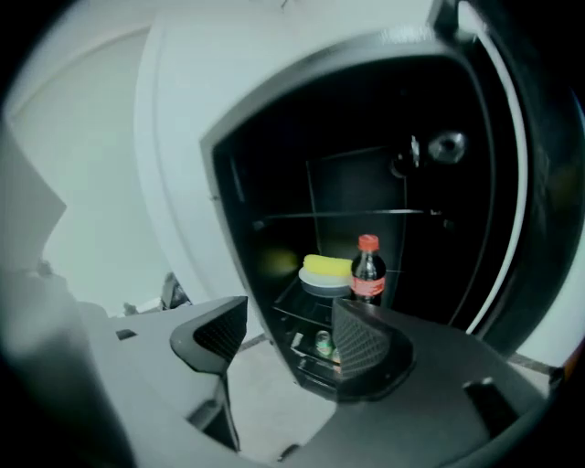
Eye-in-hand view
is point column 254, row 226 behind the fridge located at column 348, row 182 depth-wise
no
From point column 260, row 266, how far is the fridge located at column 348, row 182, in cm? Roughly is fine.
33 centimetres
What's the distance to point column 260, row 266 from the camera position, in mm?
292 millimetres
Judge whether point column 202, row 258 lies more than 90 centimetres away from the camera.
no
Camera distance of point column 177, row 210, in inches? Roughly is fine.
19 inches
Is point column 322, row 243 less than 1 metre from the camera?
yes
